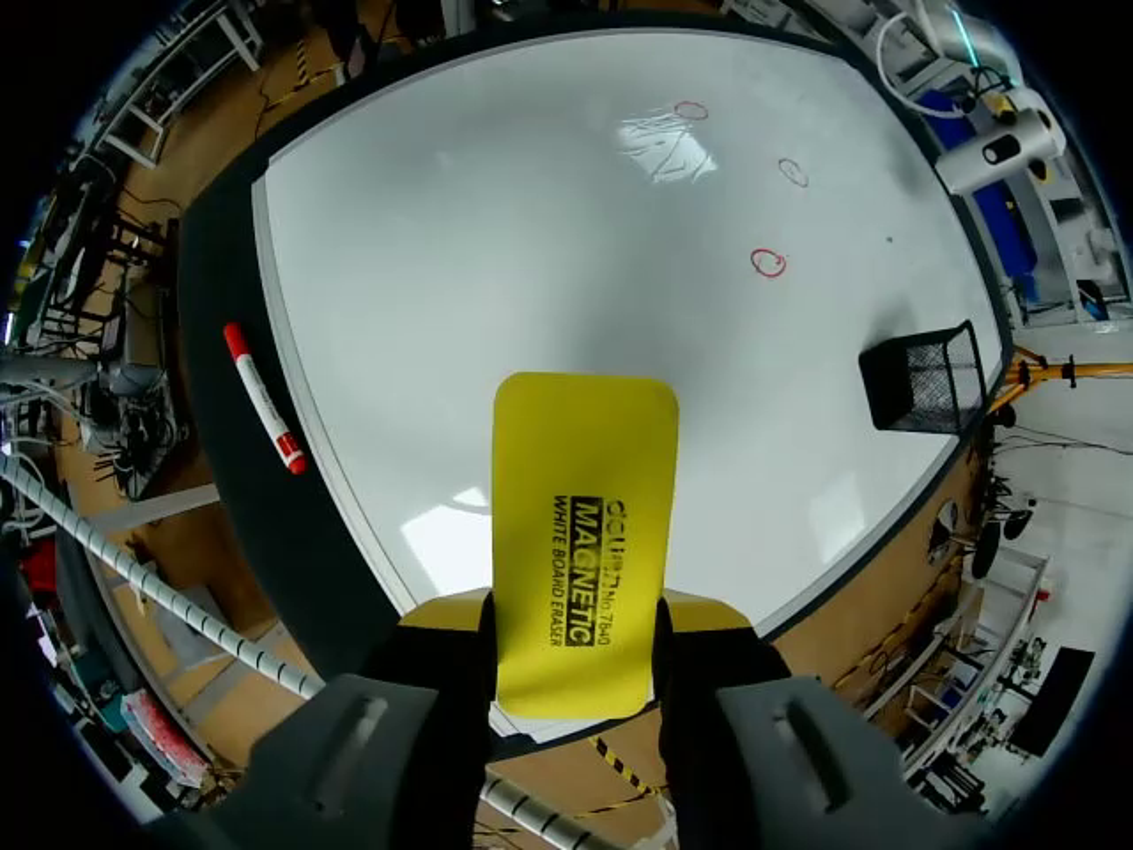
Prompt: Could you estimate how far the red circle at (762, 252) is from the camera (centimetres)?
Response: 23.6 cm or so.

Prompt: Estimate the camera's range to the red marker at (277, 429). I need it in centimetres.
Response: 20.4 cm, roughly.

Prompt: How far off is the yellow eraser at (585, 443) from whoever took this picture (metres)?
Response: Around 0.094 m.

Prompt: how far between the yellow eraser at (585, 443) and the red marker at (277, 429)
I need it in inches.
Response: Estimated: 9.5 in.

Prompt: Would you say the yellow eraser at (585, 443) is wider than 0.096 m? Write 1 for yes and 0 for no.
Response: 0

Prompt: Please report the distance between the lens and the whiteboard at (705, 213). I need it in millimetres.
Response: Looks like 231 mm.

